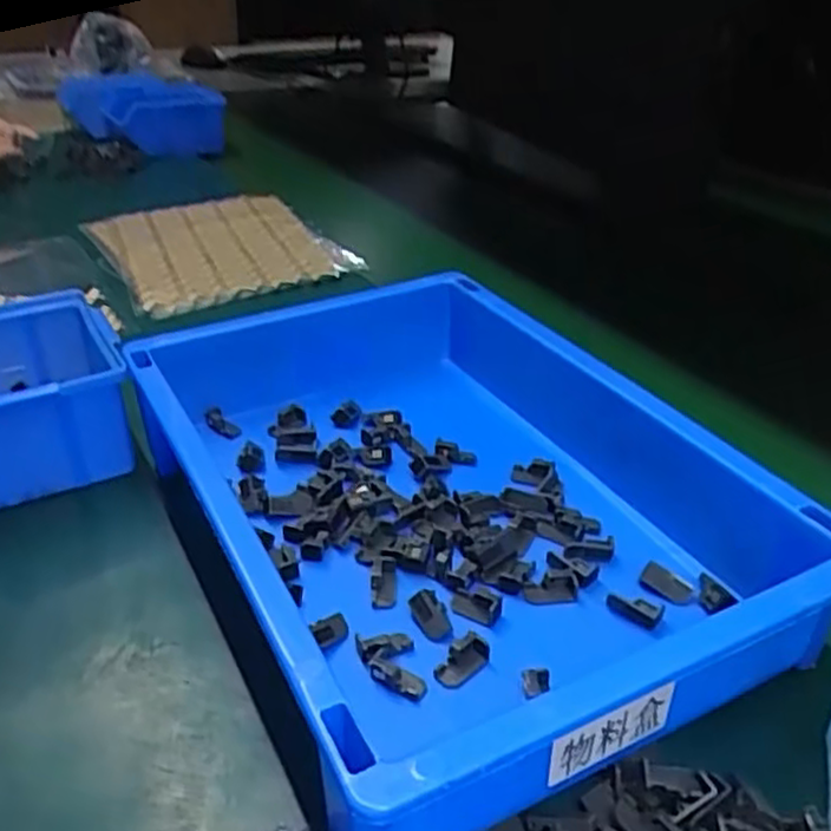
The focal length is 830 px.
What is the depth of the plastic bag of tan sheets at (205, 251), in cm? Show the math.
Edges: (81, 226), (365, 268)
Real size ~ 25.2 cm
Apparent size = sqrt((365 - 81)**2 + (268 - 226)**2) = 287 px
Depth = focal length * real size / apparent size = 830 * 25.2 / 287 = 72.9 cm
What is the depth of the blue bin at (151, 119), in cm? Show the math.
Edges: (57, 93), (224, 131)
Real size ~ 21.0 cm
Apparent size = sqrt((224 - 57)**2 + (131 - 93)**2) = 171 px
Depth = focal length * real size / apparent size = 830 * 21.0 / 171 = 101.9 cm
